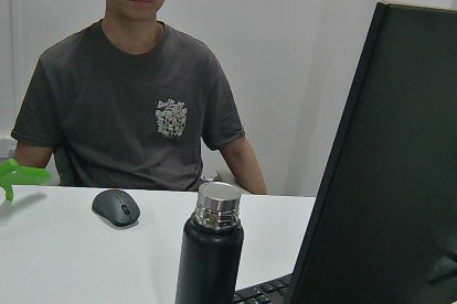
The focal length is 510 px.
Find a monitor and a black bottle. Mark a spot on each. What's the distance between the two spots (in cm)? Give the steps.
Monitor: at (444, 175), depth ~ 43.3 cm
Black bottle: at (206, 277), depth ~ 57.7 cm
Offset across the image ~ 23.1 cm
Depth offset = 57.7 - 43.3 = 14.4 cm
Distance = sqrt(offset across the image**2 + depth offset**2) = sqrt(23.1**2 + 14.4**2) = 27.2 cm
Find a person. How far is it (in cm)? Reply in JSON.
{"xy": [128, 100], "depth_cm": 122.9}
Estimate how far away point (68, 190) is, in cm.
101.3
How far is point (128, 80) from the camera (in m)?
1.217
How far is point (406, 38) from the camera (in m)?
0.330
